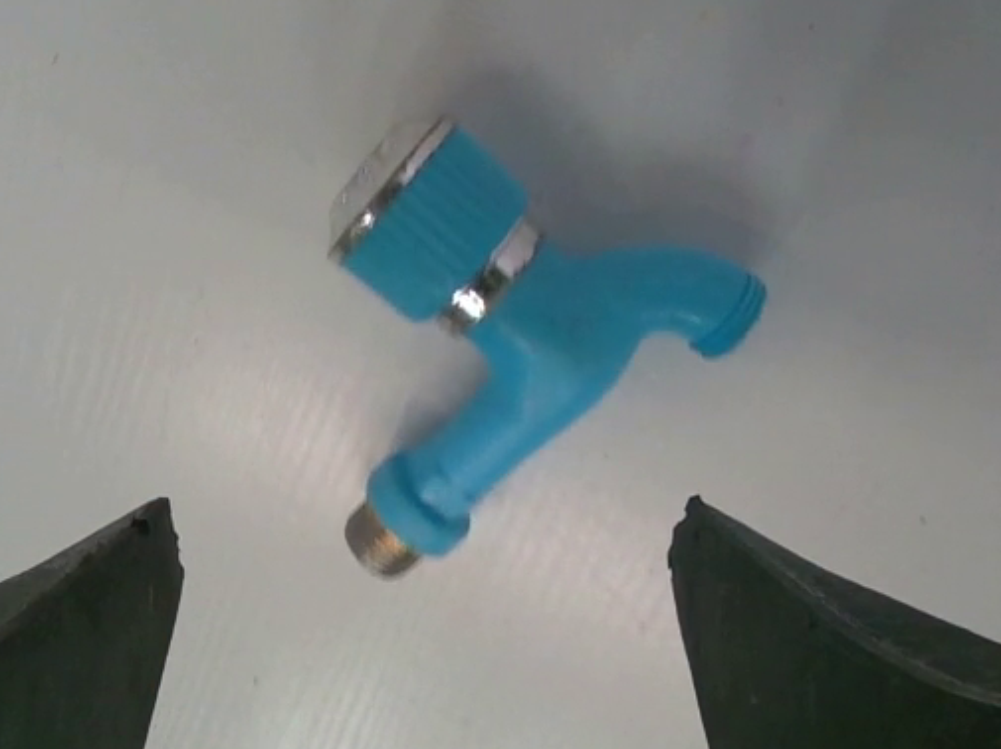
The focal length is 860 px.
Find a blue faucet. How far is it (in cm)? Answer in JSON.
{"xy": [559, 310], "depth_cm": 17.3}
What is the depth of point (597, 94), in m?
0.18
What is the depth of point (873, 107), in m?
0.17
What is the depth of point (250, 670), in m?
0.26
